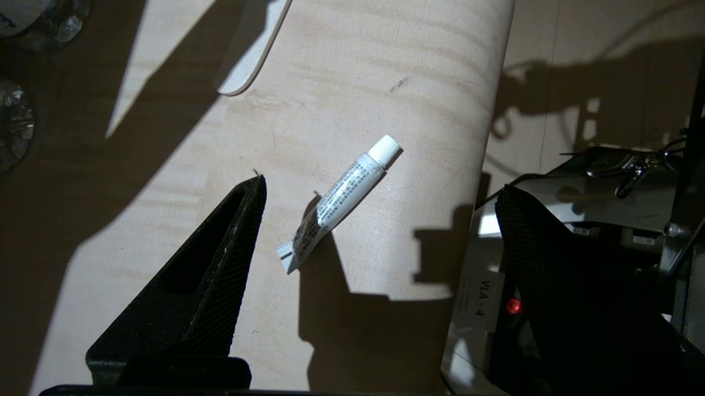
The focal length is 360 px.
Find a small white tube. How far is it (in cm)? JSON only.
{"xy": [336, 203], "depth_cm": 16.0}
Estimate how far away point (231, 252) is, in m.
0.087
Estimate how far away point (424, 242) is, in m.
0.159
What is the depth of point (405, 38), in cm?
16.9
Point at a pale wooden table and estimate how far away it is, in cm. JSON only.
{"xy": [386, 83], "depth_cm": 16.9}
